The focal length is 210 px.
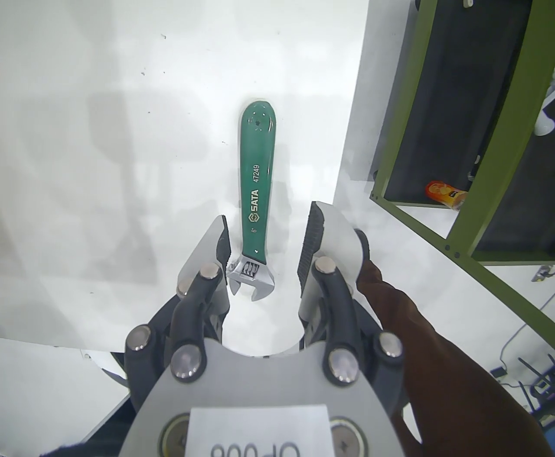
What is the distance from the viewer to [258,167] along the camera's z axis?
133 mm

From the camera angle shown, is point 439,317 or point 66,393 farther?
point 66,393

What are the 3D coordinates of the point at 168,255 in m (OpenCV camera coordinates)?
(-0.084, 0.029, 0.174)

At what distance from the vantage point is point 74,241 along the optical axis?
166 mm

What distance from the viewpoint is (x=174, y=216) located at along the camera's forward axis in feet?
0.520

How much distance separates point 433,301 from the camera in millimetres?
1119

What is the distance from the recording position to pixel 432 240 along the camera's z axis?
0.439m

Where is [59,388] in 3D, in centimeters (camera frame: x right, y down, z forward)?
(-149.2, 120.3, 133.6)

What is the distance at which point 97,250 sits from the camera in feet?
0.560

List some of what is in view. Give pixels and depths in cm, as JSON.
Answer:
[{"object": "worktop", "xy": [109, 129], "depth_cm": 12.9}, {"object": "green wrench", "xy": [258, 181], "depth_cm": 13.7}]

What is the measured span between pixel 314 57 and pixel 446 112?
2.366 ft

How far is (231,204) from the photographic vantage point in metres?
0.154

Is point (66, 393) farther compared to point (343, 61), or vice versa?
point (66, 393)

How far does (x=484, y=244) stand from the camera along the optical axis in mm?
421

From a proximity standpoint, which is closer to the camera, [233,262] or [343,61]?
[343,61]

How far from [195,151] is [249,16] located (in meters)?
0.081

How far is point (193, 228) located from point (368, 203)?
31.90 inches

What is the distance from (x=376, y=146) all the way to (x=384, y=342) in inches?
31.65
